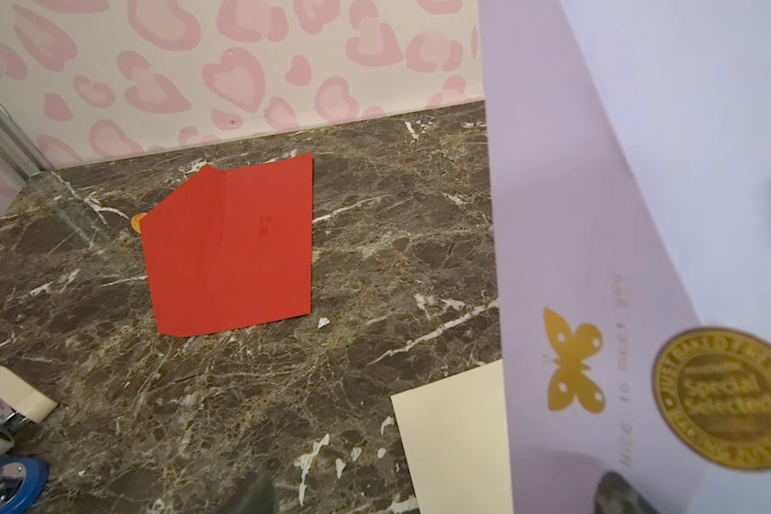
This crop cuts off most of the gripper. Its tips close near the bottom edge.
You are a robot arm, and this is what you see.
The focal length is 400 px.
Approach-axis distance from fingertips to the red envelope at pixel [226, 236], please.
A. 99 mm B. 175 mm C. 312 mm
C
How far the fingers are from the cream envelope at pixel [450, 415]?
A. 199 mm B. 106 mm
A
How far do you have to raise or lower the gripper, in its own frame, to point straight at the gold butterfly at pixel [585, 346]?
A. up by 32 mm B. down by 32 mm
A
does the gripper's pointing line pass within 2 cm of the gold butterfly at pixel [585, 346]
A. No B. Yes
A
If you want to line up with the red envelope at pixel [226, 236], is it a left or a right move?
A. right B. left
B
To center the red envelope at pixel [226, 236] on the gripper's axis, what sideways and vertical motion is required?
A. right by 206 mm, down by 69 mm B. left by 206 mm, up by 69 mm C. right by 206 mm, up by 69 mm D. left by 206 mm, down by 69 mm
D
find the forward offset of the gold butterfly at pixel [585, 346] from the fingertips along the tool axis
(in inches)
0.5 in.
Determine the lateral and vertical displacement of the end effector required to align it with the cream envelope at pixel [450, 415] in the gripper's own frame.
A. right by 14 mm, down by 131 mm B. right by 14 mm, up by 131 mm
A
